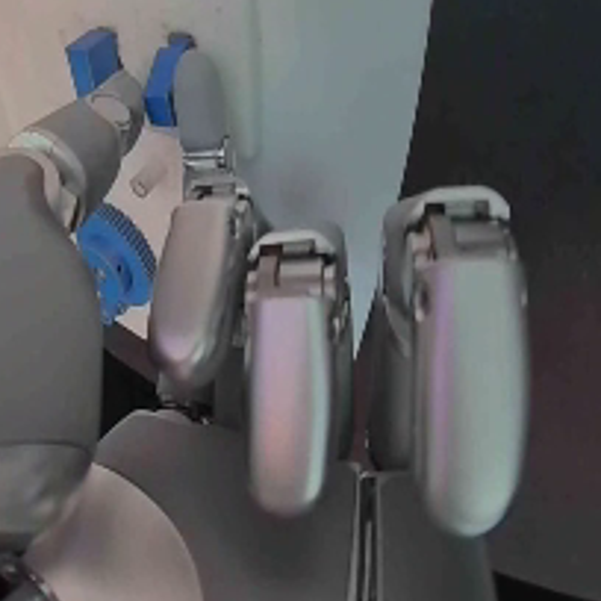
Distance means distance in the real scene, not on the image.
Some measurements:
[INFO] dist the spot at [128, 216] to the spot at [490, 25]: 0.177 meters
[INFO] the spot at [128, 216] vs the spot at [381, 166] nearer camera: The spot at [381, 166]
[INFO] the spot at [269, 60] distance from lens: 0.123 meters
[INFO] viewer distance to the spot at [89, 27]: 0.121 meters
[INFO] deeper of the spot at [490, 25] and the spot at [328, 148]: The spot at [328, 148]
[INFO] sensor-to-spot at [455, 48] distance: 0.111 meters
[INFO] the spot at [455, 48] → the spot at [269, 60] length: 0.060 meters
